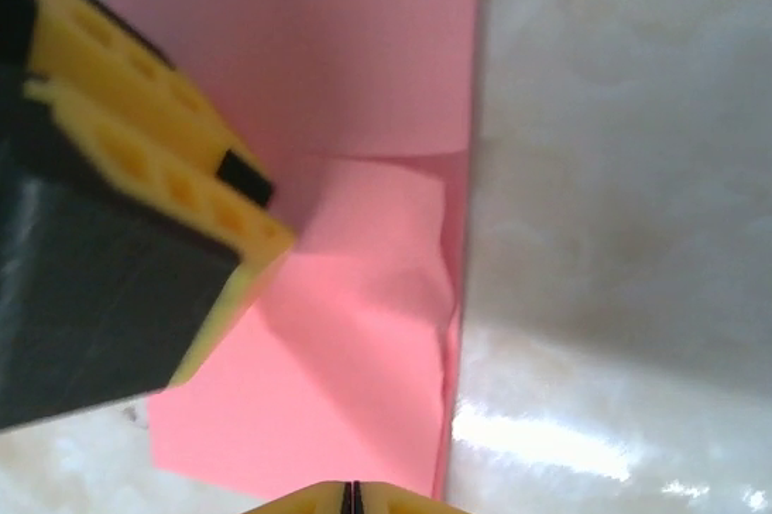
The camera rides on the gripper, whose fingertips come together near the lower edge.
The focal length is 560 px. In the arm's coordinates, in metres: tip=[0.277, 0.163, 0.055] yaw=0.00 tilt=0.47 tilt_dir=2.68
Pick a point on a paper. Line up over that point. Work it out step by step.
Paper: at (323, 363)
Going straight down, the gripper lands at: (433, 400)
Error right in the image ~ -0.030 m
Error up in the image ~ 0.005 m
Image right, in the arm's axes = (cos(yaw), sin(yaw)) = (cos(0.00), sin(0.00)) = (1.000, 0.000)
Image up, in the arm's axes = (-sin(yaw), cos(yaw)) = (0.000, 1.000)
Move = error right * image right + error up * image up = -0.030 * (1.000, 0.000) + 0.005 * (0.000, 1.000) = (-0.030, 0.005) m
New position = tip + move = (0.277, 0.163) + (-0.030, 0.005) = (0.247, 0.168) m
Length of the move = sqrt((-0.030)**2 + 0.005**2) = 0.030 m
Lined up to begin with (within 0.02 m)? 0.030 >= 0.02, so no
